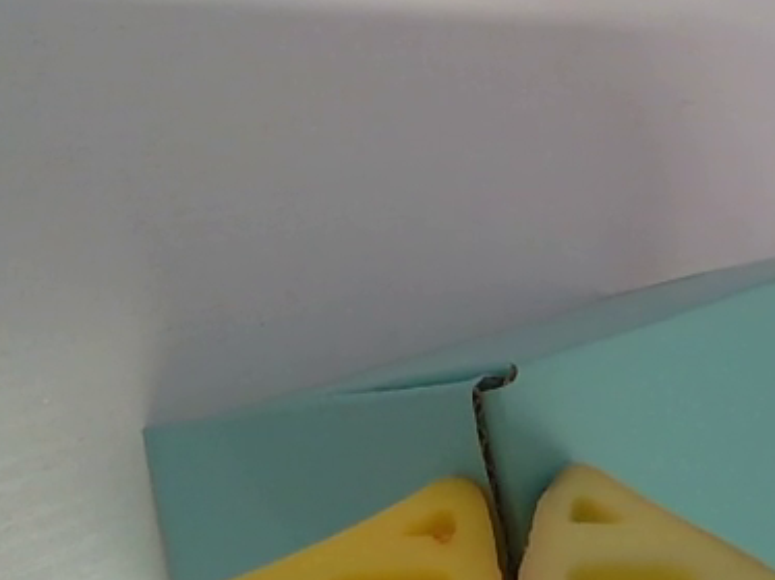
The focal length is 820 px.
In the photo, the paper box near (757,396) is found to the right of the gripper.
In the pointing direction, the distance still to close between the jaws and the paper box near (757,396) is 3 centimetres.
